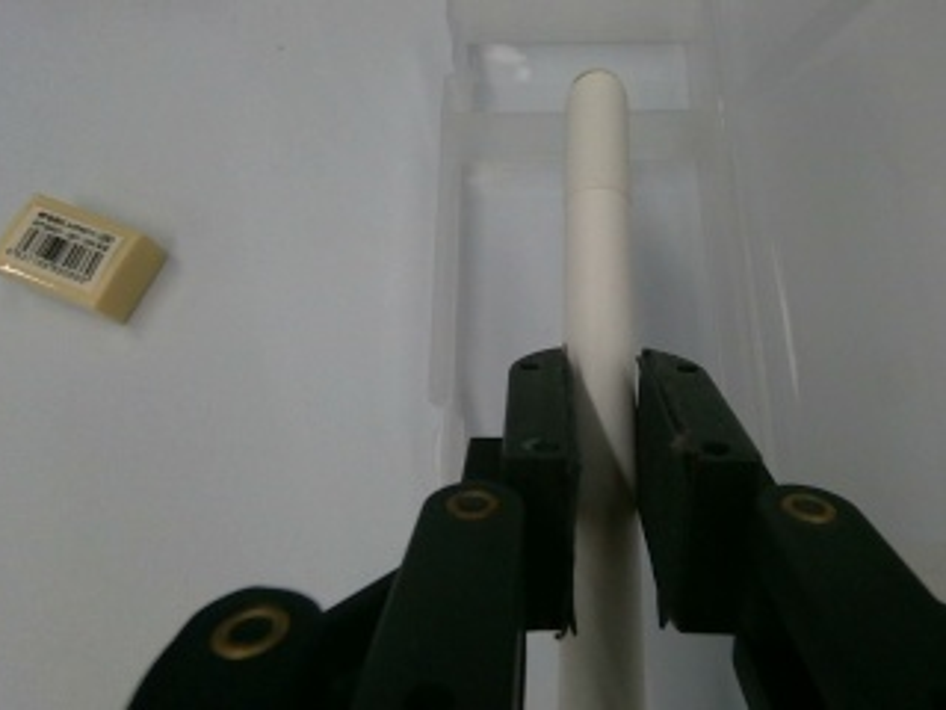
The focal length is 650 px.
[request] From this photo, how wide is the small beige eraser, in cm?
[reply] 2.2 cm
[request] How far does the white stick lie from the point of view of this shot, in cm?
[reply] 8.5 cm
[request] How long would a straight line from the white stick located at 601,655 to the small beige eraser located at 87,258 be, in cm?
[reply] 15.5 cm
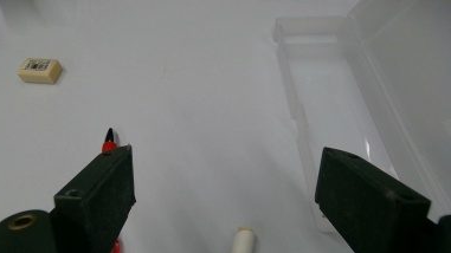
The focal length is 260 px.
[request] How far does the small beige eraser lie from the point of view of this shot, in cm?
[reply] 24.4 cm
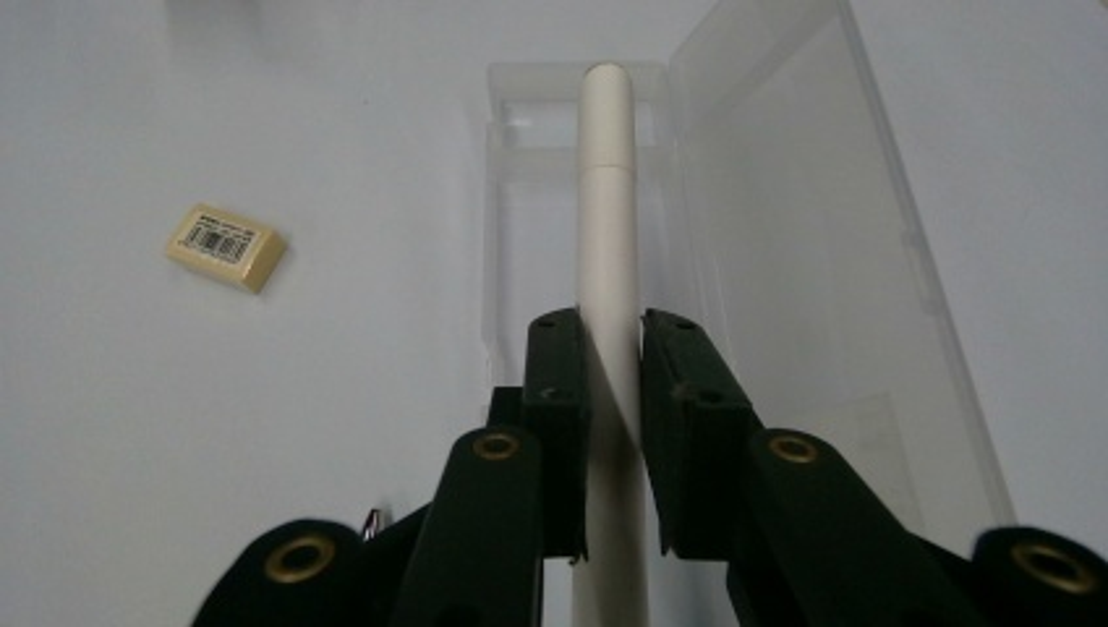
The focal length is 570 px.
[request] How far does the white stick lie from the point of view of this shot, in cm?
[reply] 8.4 cm
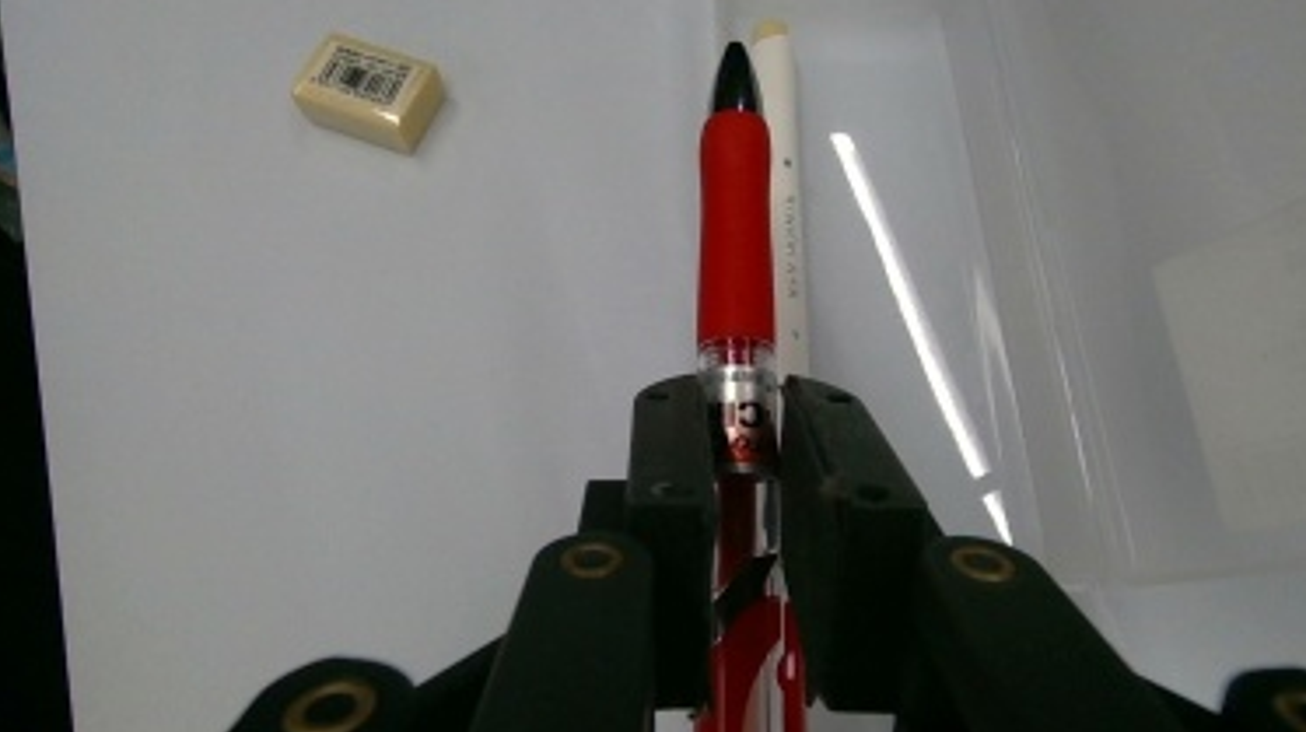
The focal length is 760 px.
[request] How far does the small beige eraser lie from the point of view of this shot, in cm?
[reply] 19.9 cm
